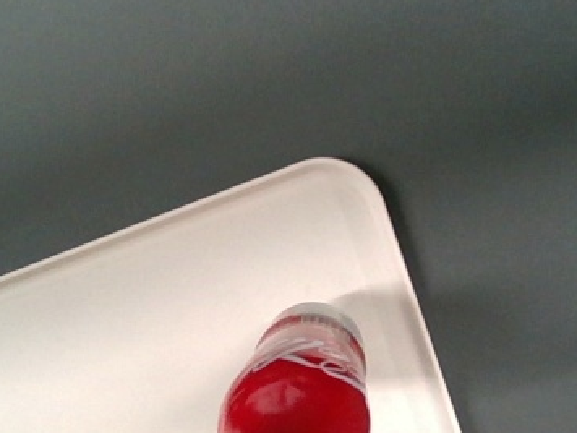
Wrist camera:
the point at x=75, y=41 distance from the small glossy red coke bottle at x=292, y=412	28.1 cm
the point at x=230, y=39 distance from the pale cream-pink tray at x=38, y=381	23.0 cm
the point at x=146, y=133 distance from the point at x=404, y=386	20.2 cm
